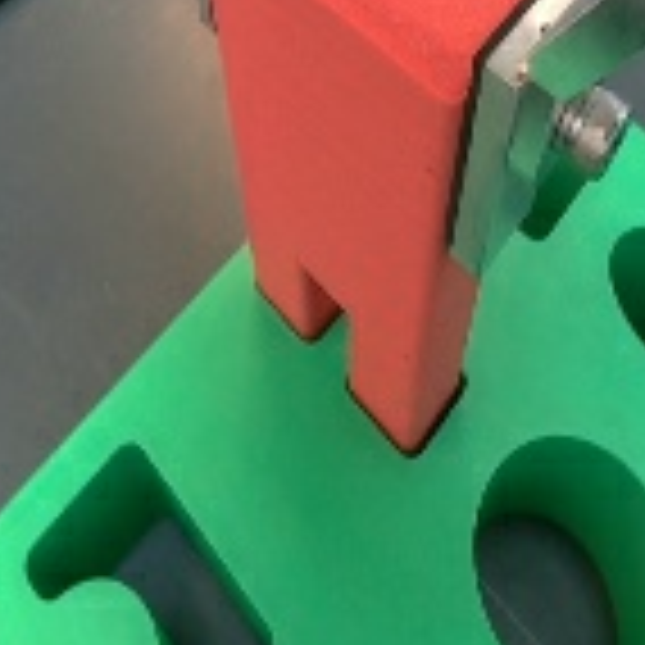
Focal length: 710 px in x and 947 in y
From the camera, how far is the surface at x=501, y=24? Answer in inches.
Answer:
About 4.2 inches
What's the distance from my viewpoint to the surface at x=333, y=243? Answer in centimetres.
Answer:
About 15.6 centimetres
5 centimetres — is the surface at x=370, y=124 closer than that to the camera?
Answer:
No
